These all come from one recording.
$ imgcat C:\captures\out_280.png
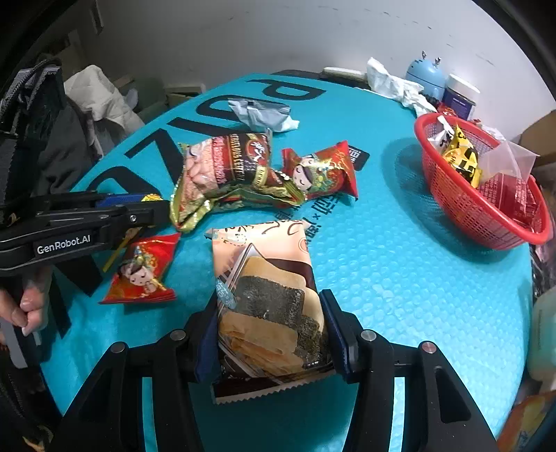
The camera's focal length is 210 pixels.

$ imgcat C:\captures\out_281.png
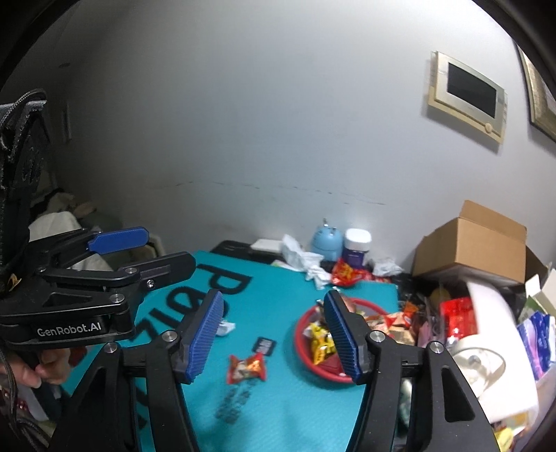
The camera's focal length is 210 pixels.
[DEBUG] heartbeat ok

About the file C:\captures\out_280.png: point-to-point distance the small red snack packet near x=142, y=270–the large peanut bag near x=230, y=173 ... 83 millimetres
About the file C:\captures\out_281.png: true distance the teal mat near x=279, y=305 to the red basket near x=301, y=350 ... 163 millimetres
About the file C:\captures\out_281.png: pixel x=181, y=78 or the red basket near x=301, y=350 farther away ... Pixel x=181, y=78
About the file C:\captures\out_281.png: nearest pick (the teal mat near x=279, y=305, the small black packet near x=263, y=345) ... The small black packet
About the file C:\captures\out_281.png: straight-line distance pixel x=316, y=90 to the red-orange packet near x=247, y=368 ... 598 millimetres
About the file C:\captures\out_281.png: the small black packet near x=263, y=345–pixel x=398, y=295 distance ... 339 millimetres
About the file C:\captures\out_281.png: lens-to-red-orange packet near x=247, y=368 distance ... 293 millimetres
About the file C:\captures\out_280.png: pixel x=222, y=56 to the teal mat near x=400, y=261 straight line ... 806 millimetres
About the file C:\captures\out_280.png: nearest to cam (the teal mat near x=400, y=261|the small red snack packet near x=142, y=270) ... The small red snack packet
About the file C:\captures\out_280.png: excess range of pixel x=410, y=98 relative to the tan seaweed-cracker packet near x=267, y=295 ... 144 millimetres
